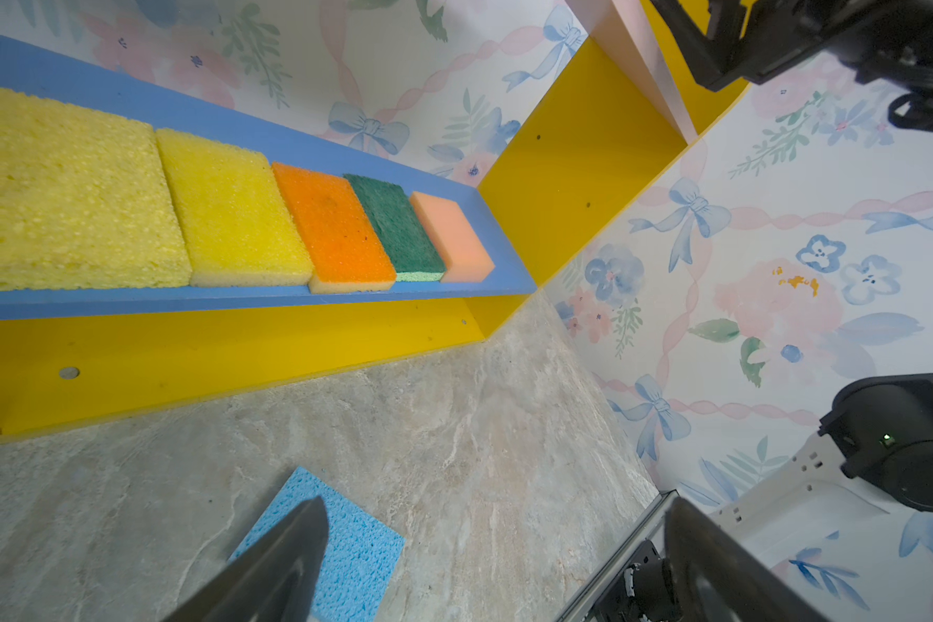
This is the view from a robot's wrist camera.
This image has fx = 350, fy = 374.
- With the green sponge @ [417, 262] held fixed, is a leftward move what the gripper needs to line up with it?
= yes
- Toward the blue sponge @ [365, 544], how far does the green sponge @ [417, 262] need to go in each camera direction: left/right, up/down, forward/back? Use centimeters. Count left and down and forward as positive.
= 4.1, 24.1, -2.6
